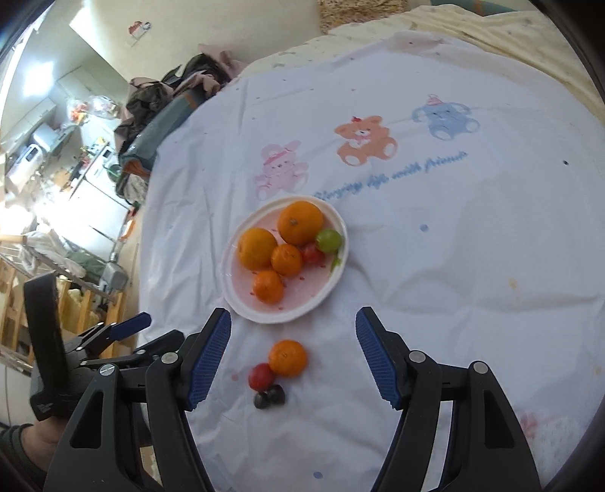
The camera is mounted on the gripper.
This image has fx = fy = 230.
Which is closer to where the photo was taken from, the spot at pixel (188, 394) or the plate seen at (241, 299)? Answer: The spot at pixel (188, 394)
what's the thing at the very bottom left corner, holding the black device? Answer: a person's hand
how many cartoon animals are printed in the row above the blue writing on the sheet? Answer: three
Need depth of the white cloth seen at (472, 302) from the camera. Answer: 187 mm
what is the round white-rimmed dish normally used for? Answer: serving or holding food
